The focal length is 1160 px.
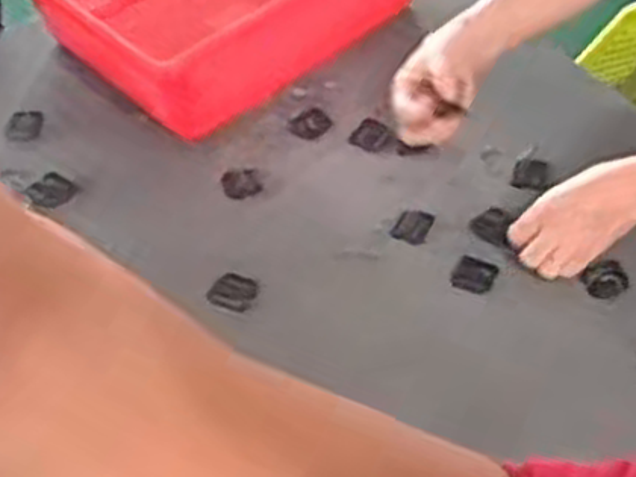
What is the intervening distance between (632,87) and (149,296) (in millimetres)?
1310

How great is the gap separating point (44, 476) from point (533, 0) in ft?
3.926

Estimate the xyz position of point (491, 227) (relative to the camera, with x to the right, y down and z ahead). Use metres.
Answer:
(0.165, -0.010, 1.099)

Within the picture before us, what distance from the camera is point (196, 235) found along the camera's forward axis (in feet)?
3.738

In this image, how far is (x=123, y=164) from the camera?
3.891 ft

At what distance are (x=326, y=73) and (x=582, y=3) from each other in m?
0.312

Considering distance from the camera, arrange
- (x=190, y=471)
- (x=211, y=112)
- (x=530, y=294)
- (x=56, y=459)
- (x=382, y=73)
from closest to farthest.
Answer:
(x=56, y=459), (x=190, y=471), (x=530, y=294), (x=382, y=73), (x=211, y=112)

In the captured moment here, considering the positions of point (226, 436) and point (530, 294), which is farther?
point (530, 294)

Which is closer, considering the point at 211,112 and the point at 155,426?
the point at 155,426

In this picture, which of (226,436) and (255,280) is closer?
(226,436)

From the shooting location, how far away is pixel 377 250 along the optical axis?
111.2 cm

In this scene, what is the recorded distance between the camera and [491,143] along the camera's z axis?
1.193m

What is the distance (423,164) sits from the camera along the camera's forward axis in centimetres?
117.4

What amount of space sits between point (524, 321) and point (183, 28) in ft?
2.050

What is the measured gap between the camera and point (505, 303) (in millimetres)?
1068

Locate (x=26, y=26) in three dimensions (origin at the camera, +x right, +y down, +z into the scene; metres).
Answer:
(-0.343, -0.250, 1.403)

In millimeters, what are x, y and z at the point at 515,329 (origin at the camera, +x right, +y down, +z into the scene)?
(182, 84, 1061)

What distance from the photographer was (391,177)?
1.168 m

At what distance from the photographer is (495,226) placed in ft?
3.600

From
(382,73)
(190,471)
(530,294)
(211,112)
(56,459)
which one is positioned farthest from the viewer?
(211,112)

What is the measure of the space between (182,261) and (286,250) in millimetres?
104

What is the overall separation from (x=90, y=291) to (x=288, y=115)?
107.1cm

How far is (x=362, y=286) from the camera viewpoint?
1094mm
